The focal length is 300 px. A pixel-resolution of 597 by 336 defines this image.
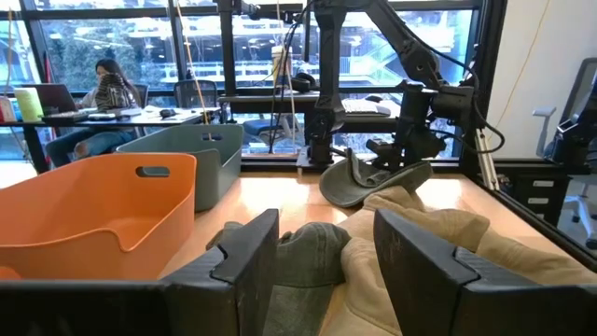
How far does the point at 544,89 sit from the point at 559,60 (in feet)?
0.727

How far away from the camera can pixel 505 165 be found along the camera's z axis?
71.9 cm

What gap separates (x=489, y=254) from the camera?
0.363 metres

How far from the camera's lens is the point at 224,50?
1.195m

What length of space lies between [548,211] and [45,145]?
3.129 metres

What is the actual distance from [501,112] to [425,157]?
8.120ft

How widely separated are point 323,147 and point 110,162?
45.4 centimetres

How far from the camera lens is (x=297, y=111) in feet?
3.891

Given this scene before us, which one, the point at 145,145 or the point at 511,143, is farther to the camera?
the point at 511,143

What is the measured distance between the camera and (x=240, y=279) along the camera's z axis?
61 millimetres

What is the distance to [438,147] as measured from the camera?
61.8cm

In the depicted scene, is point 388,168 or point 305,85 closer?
point 388,168

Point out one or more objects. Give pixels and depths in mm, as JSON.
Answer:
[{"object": "table", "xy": [270, 193], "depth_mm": 643}, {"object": "cap", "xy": [367, 179], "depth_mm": 623}]

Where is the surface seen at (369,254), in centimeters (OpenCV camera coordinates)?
(7.2, 8.7, 31.8)

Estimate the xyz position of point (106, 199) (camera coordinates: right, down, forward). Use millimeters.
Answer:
(-325, 46, 501)

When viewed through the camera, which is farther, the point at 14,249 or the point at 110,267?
the point at 110,267

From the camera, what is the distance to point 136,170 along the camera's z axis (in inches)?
19.86

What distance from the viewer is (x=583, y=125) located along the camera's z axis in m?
0.684
